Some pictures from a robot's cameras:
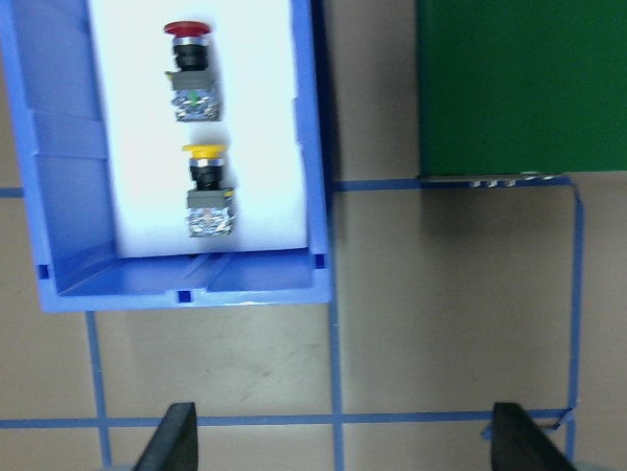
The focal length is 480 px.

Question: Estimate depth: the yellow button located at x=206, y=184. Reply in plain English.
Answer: Its depth is about 406 millimetres.

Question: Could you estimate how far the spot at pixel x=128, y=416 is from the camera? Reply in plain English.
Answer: The camera is 493 millimetres from the spot at pixel x=128, y=416.

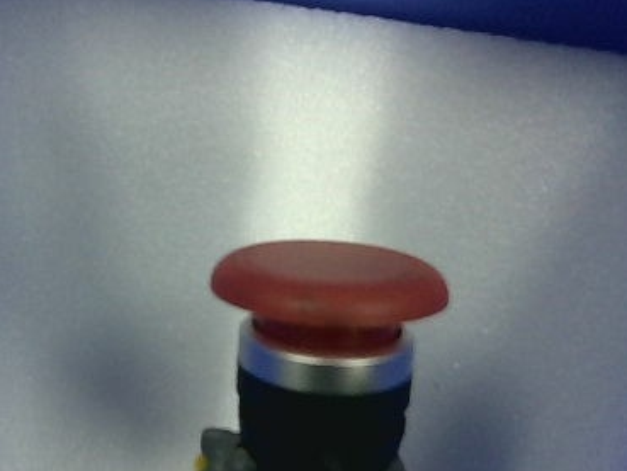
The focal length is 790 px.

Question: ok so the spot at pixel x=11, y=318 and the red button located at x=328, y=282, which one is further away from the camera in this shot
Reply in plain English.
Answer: The spot at pixel x=11, y=318 is deeper.

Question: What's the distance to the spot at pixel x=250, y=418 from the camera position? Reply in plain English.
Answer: 136 millimetres.

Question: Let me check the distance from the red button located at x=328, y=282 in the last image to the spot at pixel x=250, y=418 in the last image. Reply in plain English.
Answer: Straight line: 28 millimetres.

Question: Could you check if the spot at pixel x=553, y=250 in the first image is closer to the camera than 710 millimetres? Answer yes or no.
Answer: yes

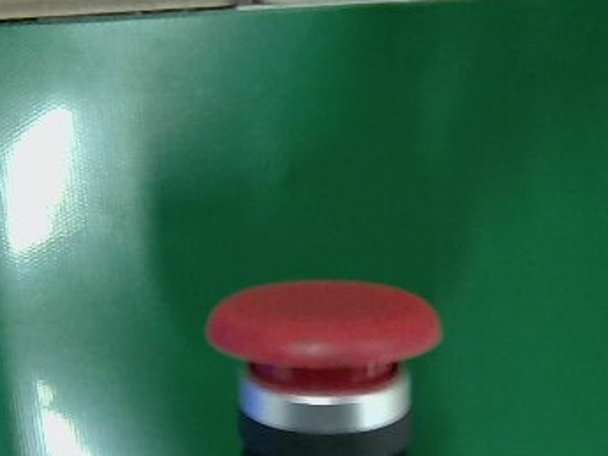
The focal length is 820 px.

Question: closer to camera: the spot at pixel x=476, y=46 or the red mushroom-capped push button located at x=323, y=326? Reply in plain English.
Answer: Going with the red mushroom-capped push button located at x=323, y=326.

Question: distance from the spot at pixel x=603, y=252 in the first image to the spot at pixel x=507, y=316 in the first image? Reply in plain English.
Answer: The distance is about 111 millimetres.

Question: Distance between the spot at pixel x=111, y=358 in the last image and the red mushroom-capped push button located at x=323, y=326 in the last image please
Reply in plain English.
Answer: Somewhere around 88 millimetres.

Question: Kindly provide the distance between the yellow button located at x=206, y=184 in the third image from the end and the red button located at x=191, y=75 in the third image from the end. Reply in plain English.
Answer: I get 88 millimetres.

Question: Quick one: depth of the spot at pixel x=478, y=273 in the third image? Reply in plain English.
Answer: It's about 221 millimetres away.

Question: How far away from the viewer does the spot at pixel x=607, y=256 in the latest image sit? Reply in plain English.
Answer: Roughly 223 millimetres.

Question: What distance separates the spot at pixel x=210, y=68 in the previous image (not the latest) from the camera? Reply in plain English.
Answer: Roughly 168 millimetres.

